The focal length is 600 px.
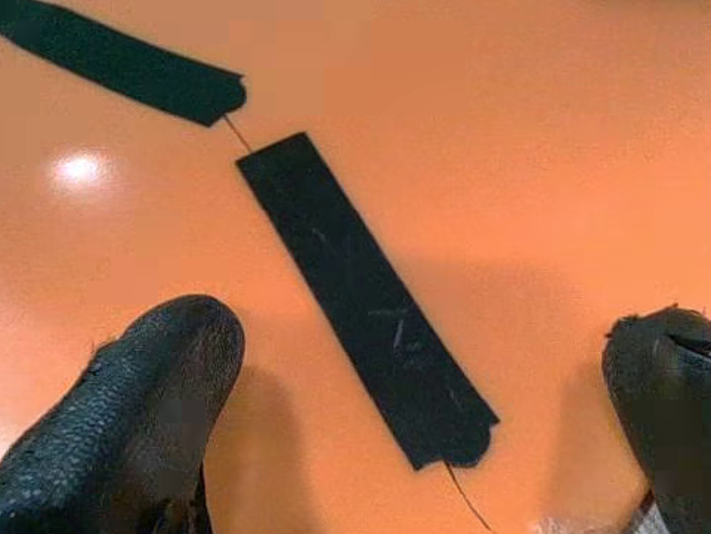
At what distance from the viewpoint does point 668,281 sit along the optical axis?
11.4 cm

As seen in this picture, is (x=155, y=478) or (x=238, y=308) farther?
(x=238, y=308)

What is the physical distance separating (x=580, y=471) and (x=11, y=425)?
98 mm

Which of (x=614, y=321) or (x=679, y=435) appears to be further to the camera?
(x=614, y=321)

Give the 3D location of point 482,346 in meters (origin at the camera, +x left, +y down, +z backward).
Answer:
(-0.024, 0.015, -0.112)

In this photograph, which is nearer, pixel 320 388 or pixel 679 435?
pixel 679 435

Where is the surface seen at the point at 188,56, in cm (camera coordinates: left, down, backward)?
(4.1, -5.1, -14.9)

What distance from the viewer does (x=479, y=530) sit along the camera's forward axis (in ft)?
0.316

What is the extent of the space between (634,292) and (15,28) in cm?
15.8

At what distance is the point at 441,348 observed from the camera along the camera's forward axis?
112mm

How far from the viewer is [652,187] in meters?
0.125

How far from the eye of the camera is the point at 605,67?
13.9cm

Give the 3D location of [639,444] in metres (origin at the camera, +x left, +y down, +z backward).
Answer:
(-0.043, 0.027, -0.090)

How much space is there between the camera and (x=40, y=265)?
0.124m

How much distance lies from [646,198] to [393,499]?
8.0 centimetres

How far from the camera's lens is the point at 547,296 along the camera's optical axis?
0.115m

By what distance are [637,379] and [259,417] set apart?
2.49 inches

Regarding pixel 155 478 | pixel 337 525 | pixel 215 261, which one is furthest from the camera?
pixel 215 261

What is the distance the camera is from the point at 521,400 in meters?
0.105

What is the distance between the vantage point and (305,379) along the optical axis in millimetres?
112

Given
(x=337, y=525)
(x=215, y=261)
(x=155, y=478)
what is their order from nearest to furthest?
(x=155, y=478) < (x=337, y=525) < (x=215, y=261)

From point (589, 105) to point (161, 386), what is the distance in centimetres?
11.0
